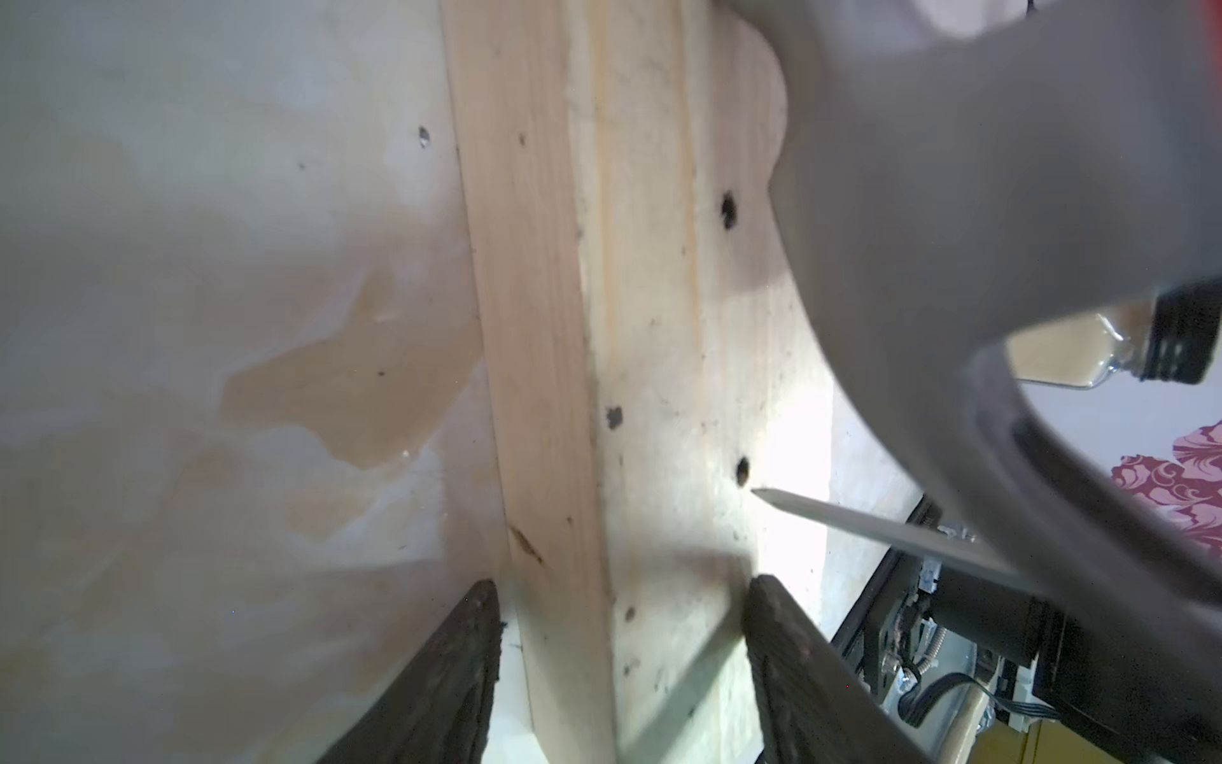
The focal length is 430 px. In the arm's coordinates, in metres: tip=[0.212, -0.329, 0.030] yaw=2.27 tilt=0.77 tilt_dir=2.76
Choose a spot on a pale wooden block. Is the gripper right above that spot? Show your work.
Pale wooden block: pixel (662, 330)
Where the gripper would land: (616, 606)
Gap right in the image ≈ -0.007 m (as if seen from straight overhead; perspective puts the point's pixel right of the landing spot)
Gap up in the image ≈ 0.058 m
Image right, in the arm's axes = (cos(yaw), sin(yaw)) = (cos(2.27), sin(2.27)) = (-0.644, 0.765)
Image up, in the arm's axes = (-sin(yaw), cos(yaw)) = (-0.765, -0.644)
Move = gap right * image right + gap up * image up = -0.007 * (-0.644, 0.765) + 0.058 * (-0.765, -0.644) = (-0.040, -0.043) m
Target = tip + move = (0.212, -0.329) + (-0.040, -0.043) = (0.172, -0.372) m
Distance to move = sqrt((-0.040)^2 + (-0.043)^2) = 0.059 m
Lined up (within 0.02 m)? 0.059 >= 0.02, so no
